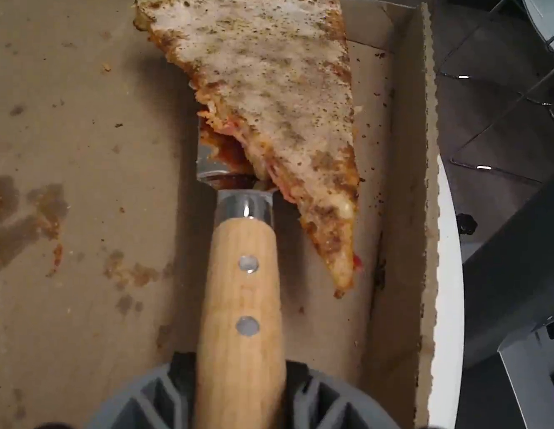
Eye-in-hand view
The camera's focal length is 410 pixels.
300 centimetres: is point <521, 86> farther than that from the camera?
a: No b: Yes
a

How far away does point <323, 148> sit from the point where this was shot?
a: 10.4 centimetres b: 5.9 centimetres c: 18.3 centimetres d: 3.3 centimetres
c

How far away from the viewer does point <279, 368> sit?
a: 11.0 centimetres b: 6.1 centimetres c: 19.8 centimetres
a

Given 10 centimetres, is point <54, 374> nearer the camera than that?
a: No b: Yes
a

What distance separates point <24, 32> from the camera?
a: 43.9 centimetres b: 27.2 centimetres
b

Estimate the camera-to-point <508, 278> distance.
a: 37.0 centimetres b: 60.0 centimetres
a

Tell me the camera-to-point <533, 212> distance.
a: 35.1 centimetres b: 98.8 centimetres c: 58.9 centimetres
a

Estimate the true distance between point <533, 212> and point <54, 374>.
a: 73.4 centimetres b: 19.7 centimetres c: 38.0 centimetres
c

